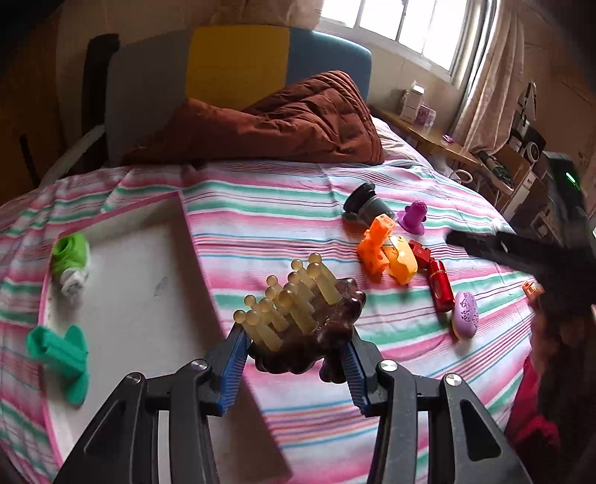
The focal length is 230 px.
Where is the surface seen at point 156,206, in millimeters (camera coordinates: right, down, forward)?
(-164, -64, 234)

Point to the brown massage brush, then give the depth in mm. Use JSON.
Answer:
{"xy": [313, 320], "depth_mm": 91}

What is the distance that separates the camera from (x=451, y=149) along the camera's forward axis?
0.788m

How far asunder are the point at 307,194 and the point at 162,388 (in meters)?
0.309

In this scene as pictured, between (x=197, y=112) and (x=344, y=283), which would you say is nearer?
(x=344, y=283)

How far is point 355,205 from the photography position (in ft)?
0.937

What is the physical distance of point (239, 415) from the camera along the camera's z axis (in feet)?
0.443

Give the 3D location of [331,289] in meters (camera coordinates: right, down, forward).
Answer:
(0.016, 0.012, 0.094)

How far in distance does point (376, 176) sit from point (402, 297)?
0.259 metres

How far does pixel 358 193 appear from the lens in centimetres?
27.9

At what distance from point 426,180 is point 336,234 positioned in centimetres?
36.3

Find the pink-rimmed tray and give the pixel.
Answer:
[183,225]

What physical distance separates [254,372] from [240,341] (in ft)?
0.284

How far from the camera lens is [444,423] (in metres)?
0.045

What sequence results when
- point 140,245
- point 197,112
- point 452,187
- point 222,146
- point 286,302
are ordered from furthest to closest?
point 452,187 > point 222,146 > point 197,112 > point 140,245 > point 286,302

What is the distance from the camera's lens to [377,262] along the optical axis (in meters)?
0.246

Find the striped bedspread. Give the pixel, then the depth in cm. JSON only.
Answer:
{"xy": [279, 209], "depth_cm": 29.7}

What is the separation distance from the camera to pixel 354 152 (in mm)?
412

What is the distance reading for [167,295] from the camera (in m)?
0.186

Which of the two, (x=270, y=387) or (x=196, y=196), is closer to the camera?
(x=270, y=387)
